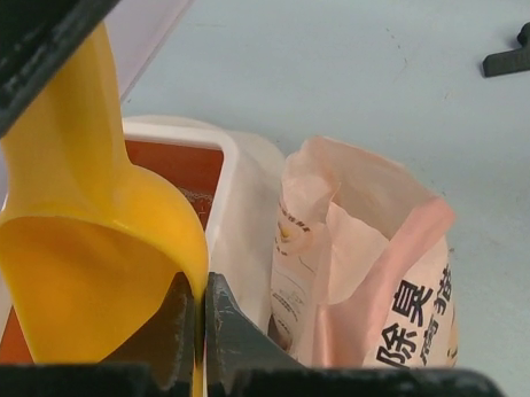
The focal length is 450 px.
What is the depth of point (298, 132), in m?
0.516
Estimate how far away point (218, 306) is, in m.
0.108
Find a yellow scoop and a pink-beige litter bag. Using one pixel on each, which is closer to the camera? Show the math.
Yellow scoop: pixel (94, 233), depth ≈ 14.6 cm
Pink-beige litter bag: pixel (361, 287), depth ≈ 17.1 cm
Comparison: 14.6 < 17.1
Answer: yellow scoop
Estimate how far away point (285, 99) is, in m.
0.534
